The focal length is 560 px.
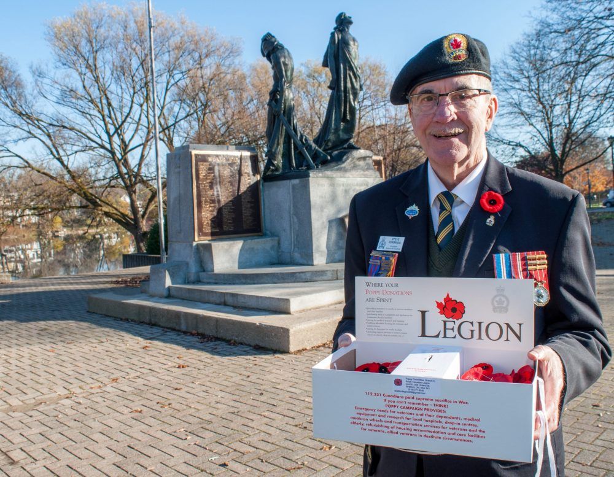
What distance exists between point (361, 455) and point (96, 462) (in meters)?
1.97

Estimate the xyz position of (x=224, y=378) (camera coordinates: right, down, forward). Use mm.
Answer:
(-915, 1552, 6180)

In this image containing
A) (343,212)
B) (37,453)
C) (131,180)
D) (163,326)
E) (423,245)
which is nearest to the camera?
(423,245)

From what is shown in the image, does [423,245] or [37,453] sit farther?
[37,453]

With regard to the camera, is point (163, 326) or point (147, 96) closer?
point (163, 326)

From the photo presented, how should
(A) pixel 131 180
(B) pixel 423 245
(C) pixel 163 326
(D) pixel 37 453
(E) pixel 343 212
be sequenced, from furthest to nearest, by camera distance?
(A) pixel 131 180, (E) pixel 343 212, (C) pixel 163 326, (D) pixel 37 453, (B) pixel 423 245

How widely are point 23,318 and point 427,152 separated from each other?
10976 mm

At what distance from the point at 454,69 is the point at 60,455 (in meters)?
4.06

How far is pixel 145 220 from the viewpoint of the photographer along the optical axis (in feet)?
91.5

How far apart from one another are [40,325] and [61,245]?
82.5 feet

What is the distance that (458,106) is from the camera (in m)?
1.93

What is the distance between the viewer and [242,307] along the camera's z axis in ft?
28.6

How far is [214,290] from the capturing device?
929 cm

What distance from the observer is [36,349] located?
8141 millimetres

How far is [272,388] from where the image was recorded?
570 centimetres

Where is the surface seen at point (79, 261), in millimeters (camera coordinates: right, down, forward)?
(-13951, 1393, 34188)

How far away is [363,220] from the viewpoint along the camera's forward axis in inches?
89.0

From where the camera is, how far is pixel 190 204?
35.0 feet

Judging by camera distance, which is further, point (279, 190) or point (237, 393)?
point (279, 190)

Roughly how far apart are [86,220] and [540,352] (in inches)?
1168

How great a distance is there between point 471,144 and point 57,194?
24347mm

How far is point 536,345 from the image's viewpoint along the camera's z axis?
6.06 ft

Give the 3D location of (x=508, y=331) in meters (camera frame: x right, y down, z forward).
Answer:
(0.59, 0.27, 1.63)
